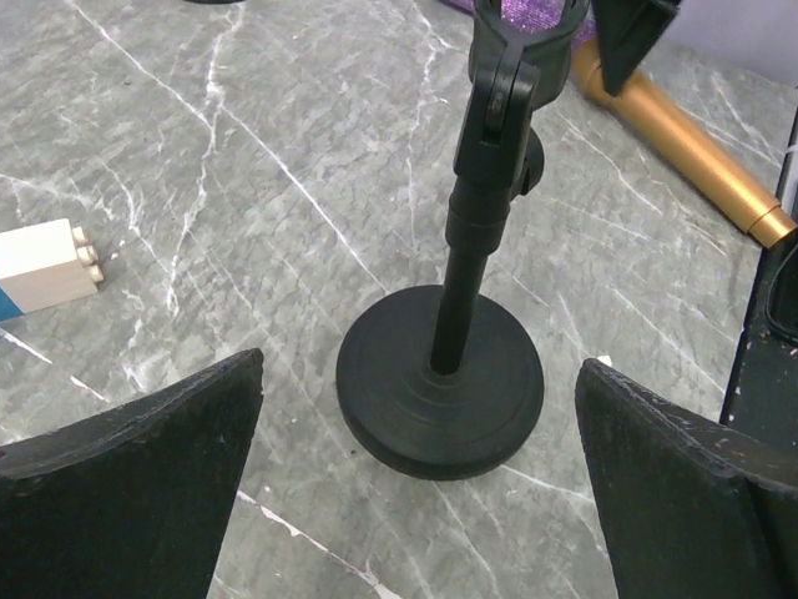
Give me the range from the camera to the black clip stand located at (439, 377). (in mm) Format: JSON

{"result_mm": 287}

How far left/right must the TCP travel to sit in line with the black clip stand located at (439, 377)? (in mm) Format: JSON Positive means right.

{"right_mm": 5}

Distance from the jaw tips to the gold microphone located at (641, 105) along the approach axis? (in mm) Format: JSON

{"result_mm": 326}

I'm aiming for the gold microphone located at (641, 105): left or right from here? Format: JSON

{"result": "right"}

